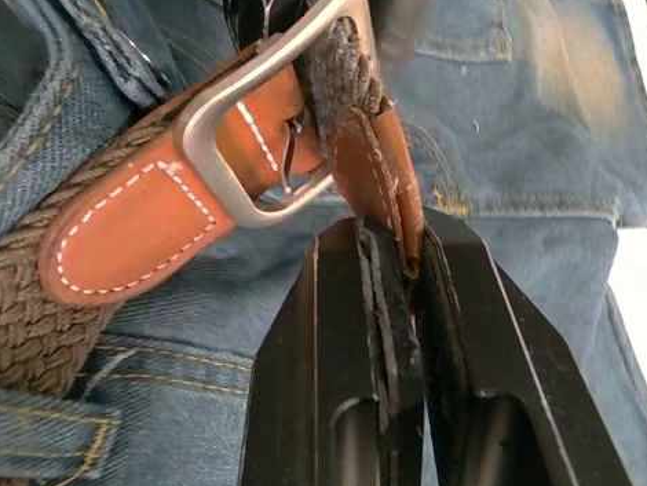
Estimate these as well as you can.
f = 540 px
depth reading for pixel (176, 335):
13.2 cm
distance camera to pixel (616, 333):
30.0 cm
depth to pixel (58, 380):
9.9 cm
